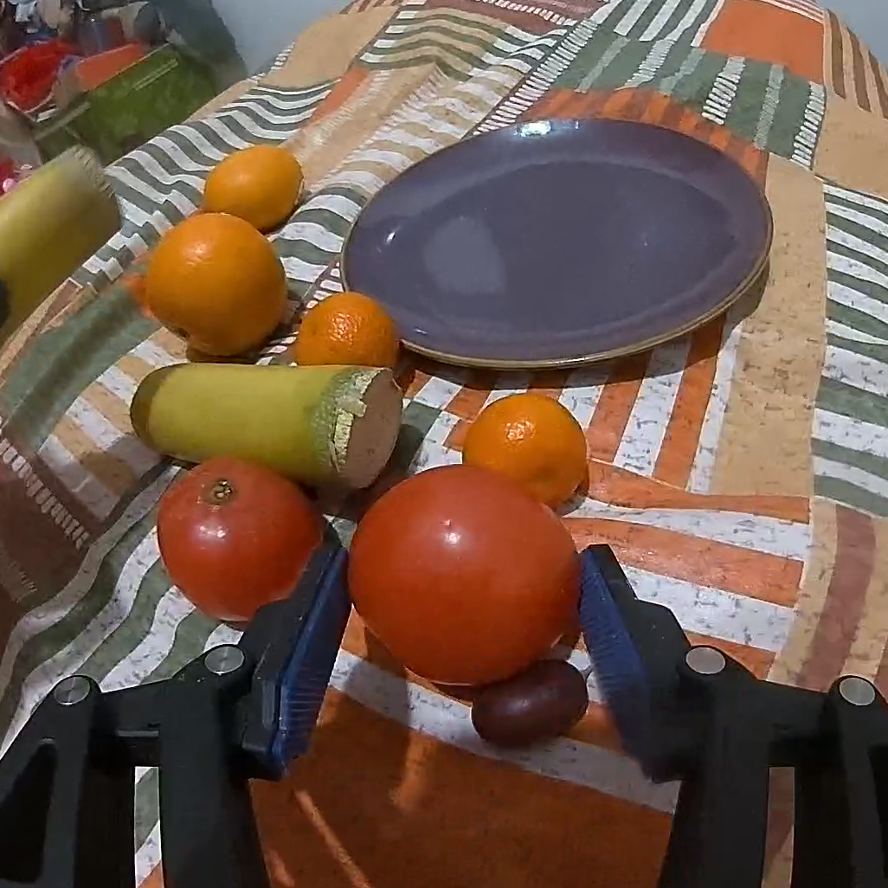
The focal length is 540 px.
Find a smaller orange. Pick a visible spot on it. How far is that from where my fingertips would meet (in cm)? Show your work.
Where the fingertips would meet: pixel (464, 576), depth ≈ 12.9 cm
Smaller orange: pixel (530, 438), depth ≈ 13.7 cm
Forward = object depth - fingertip depth = 13.7 - 12.9 = 0.8 cm
Right of the fingertips ≈ 1.7 cm
Down from the fingertips ≈ -3.4 cm
Total distance = √(forward² + right² + down²) = √(0.8² + 1.7² + (-3.4)²) = 3.9 cm
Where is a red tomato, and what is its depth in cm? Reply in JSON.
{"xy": [463, 571], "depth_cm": 9.7}
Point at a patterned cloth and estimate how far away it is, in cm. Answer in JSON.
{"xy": [852, 473], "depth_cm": 13.7}
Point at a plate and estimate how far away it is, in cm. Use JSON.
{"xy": [540, 243], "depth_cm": 22.1}
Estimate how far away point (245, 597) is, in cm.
12.1
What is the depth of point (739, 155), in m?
0.277
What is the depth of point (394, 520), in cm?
10.7
